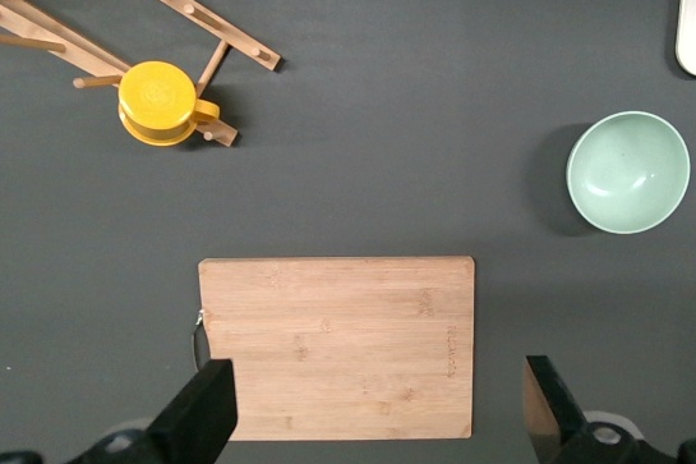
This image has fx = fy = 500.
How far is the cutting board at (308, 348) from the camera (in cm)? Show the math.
Real size ≈ 32.2 cm
Edges: (210, 350), (471, 347)
Size in pixels = √((471 − 210)² + (350 − 347)²) = 261 px
Depth = focal length × real size / size in pixels = 500 × 32.2 / 261 = 61.7 cm
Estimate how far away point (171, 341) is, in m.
0.618
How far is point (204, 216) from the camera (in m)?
0.591
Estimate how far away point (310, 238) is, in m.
0.598
